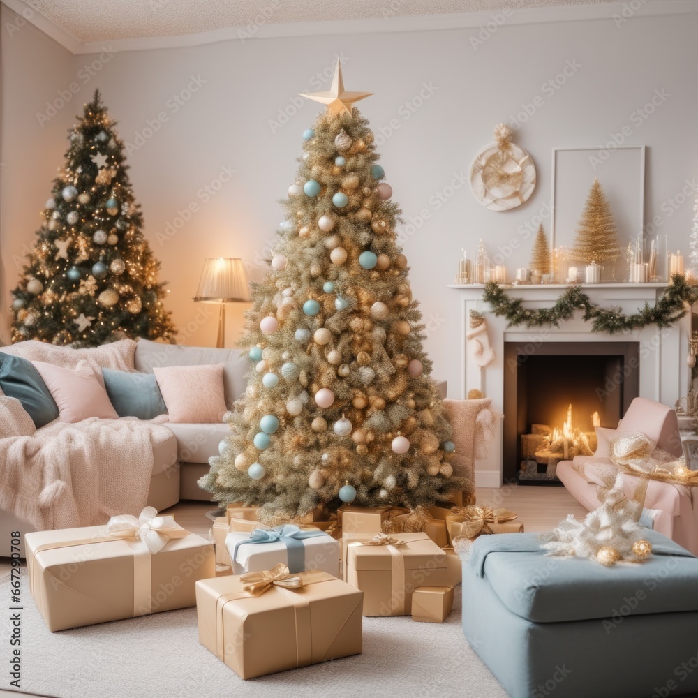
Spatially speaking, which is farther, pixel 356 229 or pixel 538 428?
pixel 538 428

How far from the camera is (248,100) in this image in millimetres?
5770

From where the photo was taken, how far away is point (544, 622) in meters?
1.95

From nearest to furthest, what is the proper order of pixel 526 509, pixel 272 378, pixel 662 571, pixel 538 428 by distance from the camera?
pixel 662 571 < pixel 272 378 < pixel 526 509 < pixel 538 428

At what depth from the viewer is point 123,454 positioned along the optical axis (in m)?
3.67

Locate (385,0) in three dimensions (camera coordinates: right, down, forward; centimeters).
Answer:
(26, -248, 529)

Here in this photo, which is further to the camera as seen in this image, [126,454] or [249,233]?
[249,233]

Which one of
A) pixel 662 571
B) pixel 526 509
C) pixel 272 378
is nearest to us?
pixel 662 571

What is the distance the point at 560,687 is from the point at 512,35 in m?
4.65

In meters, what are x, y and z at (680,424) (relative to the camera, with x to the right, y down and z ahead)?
(2.08, 0.48, 4.68)

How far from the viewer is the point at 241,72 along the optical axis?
18.9 feet

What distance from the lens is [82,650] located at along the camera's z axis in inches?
93.0

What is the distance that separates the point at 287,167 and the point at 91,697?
4341 mm

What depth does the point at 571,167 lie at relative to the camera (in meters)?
5.27

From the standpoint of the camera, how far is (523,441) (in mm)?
5406

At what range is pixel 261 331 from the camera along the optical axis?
358cm

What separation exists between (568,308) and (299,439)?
2.45 meters

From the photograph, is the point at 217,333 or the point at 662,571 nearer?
the point at 662,571

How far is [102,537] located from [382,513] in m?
1.22

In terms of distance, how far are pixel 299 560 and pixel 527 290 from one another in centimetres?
304

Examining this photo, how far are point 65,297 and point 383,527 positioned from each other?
3151 mm

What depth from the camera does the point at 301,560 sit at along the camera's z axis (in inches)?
108

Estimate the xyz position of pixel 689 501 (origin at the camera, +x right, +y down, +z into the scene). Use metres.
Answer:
(1.49, 0.67, 3.25)
